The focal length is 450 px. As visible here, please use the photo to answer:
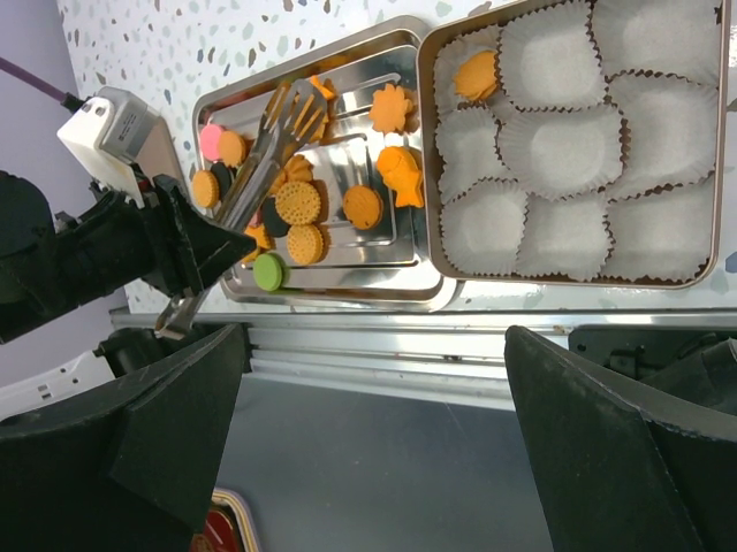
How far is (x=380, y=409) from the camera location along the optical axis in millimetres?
492

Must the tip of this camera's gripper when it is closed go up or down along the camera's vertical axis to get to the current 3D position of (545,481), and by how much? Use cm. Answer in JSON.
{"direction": "down", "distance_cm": 3.3}

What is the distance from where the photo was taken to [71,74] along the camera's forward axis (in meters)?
0.751

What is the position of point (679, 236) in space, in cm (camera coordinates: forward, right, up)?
(30.1, 20.3, 3.2)

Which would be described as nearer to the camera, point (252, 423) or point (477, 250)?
point (477, 250)

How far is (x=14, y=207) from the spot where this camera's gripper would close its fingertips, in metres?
0.219

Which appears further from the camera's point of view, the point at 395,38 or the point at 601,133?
the point at 395,38

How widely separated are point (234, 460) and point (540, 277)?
55.5 centimetres

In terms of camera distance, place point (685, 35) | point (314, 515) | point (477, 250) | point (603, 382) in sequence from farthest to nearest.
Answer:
1. point (314, 515)
2. point (477, 250)
3. point (685, 35)
4. point (603, 382)

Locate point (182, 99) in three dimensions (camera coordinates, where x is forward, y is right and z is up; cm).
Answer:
(59.0, -25.6, 24.2)

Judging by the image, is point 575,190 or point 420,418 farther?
point 420,418

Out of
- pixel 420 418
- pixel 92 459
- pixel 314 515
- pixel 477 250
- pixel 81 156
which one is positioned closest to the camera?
pixel 92 459

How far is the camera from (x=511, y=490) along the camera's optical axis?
1.363 ft

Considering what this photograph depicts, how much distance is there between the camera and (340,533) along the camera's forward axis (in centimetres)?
57.0

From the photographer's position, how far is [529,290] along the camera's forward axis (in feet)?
1.231

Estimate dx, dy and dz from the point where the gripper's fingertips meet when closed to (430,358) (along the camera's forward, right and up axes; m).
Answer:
(0.296, 0.053, -0.056)

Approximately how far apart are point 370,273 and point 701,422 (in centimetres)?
40.5

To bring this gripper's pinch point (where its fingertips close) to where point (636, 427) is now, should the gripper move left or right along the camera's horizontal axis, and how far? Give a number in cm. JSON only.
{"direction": "right", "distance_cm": 4.4}

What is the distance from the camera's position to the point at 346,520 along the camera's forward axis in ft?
1.834

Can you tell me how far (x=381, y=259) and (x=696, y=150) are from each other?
10.60 inches

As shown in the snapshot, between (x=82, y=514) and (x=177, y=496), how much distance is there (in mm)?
33

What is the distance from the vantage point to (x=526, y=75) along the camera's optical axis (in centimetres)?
33.3

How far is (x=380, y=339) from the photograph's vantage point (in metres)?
0.477

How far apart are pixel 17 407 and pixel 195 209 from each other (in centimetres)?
30.8

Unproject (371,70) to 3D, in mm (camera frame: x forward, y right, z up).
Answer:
(418, -6, 197)

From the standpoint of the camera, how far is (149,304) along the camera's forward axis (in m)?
0.756

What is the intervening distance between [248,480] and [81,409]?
0.665 metres
